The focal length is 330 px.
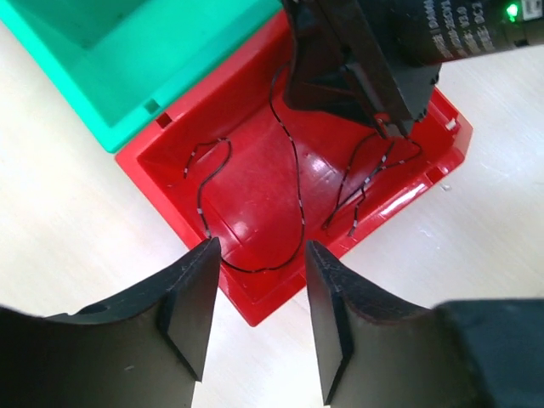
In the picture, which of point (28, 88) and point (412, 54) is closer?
point (412, 54)

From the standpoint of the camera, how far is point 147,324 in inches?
2.60

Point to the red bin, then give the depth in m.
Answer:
(256,182), 0.248 m

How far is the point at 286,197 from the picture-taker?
0.247m

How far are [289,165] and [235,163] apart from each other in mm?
40

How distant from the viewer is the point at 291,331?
25.1cm

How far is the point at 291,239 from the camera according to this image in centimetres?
24.8

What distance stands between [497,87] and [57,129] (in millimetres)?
335

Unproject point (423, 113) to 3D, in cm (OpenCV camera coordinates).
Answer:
(6.4, -4.1, 14.1)

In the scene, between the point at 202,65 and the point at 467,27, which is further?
the point at 202,65

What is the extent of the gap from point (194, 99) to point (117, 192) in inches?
4.89

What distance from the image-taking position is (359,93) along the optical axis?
0.463ft

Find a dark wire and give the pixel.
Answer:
(297, 176)

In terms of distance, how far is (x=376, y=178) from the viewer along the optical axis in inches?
9.37

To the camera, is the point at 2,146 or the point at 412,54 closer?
the point at 412,54

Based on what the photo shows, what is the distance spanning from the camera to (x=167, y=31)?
0.249m

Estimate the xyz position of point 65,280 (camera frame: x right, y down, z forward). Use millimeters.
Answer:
(-165, 57, 261)

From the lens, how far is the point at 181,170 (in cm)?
23.6

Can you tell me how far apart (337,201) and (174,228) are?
122mm
